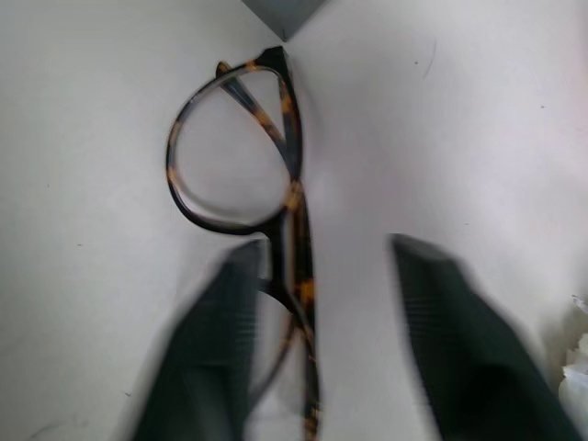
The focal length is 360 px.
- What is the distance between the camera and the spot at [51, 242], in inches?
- About 4.6 inches.
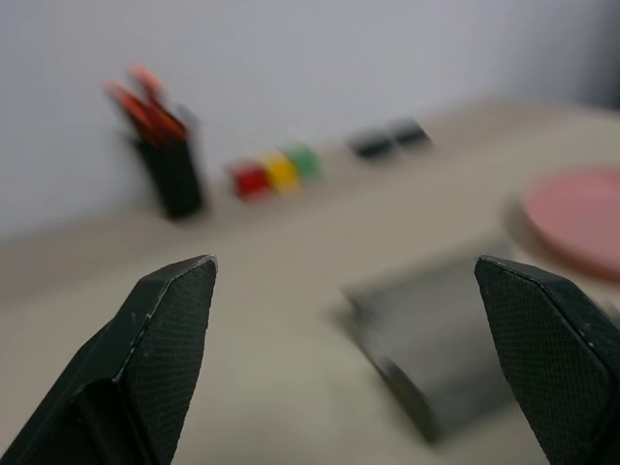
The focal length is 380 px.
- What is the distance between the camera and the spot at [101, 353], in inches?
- About 2.4 inches.
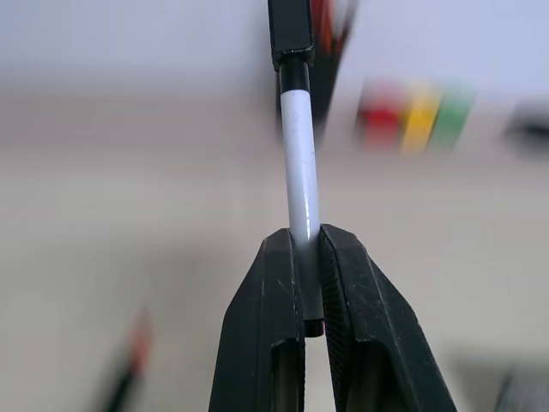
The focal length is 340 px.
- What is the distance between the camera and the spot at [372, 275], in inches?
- About 2.8 inches.
